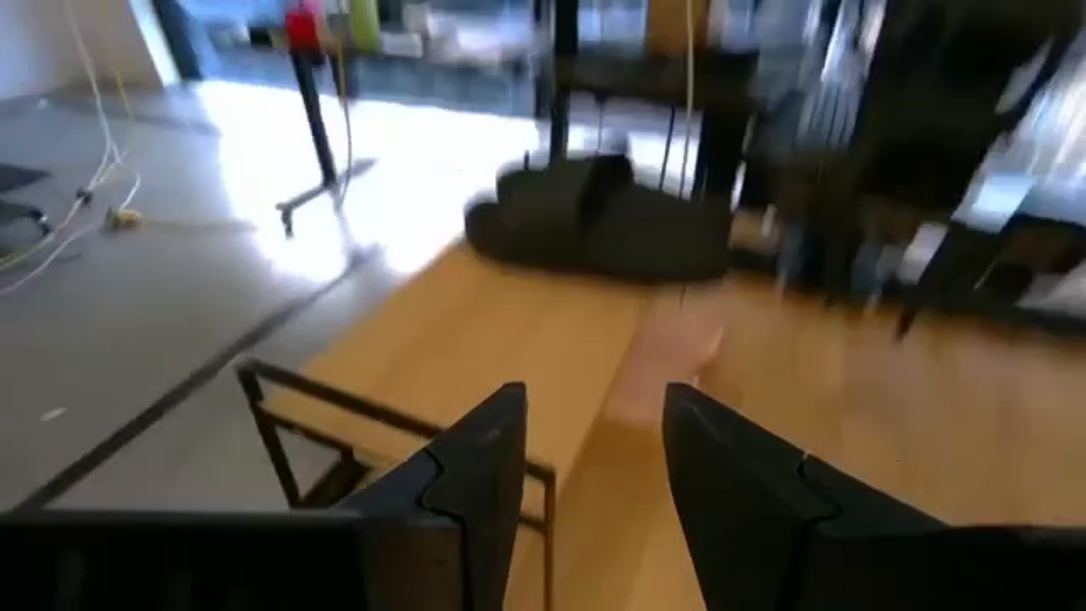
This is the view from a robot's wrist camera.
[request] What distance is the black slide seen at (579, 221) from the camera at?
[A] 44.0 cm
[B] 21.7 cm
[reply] A
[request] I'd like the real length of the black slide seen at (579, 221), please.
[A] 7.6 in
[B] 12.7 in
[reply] A
